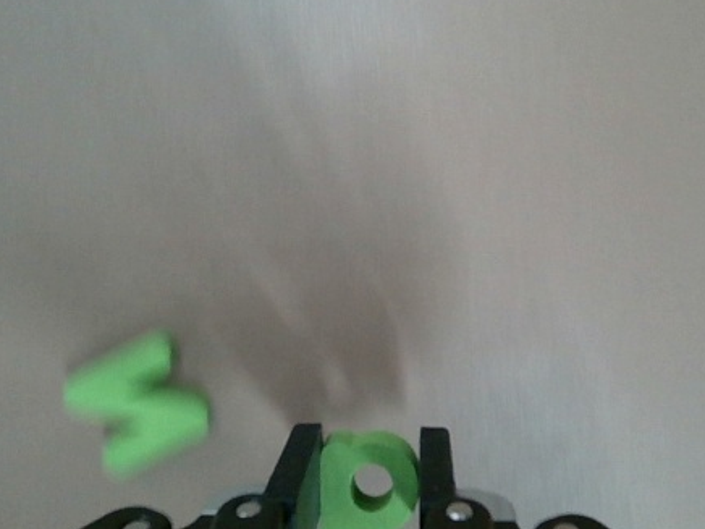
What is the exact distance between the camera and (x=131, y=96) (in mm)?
169

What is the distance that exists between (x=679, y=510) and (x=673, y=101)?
0.413ft

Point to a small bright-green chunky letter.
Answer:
[366, 489]

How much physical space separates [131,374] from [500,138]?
122 millimetres

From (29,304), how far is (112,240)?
0.03 metres

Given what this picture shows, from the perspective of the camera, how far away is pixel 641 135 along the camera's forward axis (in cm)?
17.0

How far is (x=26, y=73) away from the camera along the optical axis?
0.17 metres

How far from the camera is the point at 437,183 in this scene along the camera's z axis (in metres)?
0.17

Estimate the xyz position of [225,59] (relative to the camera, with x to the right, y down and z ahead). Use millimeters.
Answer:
(-33, -54, 168)

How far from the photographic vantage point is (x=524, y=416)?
0.18 meters

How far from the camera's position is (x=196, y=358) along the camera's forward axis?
18.1 cm

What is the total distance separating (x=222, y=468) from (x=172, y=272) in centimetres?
5.9

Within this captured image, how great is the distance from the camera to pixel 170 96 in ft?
0.56

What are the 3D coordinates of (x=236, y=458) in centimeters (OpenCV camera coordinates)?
(-3.3, 5.6, 18.6)

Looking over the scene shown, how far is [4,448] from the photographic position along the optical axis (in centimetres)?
18.5
